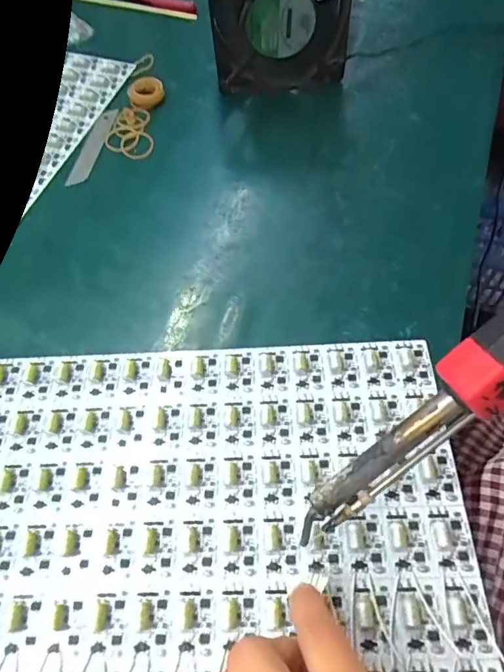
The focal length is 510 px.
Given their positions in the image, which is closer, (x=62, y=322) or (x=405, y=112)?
(x=62, y=322)

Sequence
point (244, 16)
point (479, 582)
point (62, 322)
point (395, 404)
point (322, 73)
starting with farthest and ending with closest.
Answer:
point (322, 73) > point (244, 16) > point (62, 322) > point (395, 404) > point (479, 582)

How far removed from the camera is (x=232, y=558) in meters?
0.277

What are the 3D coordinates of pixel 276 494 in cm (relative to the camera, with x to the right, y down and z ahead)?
(1.4, 9.0, 29.3)

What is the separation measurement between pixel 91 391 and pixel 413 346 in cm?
21.4

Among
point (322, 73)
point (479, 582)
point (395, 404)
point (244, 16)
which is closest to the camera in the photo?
point (479, 582)

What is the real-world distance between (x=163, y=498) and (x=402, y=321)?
0.192m

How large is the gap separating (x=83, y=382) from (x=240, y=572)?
0.155m

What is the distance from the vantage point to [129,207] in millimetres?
418

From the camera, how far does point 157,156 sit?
1.474ft

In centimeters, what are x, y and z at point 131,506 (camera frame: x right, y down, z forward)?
(-7.0, 9.8, 29.4)

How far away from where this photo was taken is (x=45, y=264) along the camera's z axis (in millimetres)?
383

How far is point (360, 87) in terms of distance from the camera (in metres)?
0.471

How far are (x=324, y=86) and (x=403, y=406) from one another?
32.6 centimetres

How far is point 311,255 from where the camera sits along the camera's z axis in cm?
38.2

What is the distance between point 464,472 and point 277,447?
16.6cm

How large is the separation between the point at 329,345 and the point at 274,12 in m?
0.295

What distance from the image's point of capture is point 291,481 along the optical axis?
11.63 inches

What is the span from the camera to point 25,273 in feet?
1.256

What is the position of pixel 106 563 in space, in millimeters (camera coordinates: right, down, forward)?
(-79, 124, 280)

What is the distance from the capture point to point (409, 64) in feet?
1.554

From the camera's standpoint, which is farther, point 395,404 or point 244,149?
point 244,149

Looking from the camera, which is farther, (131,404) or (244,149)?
(244,149)
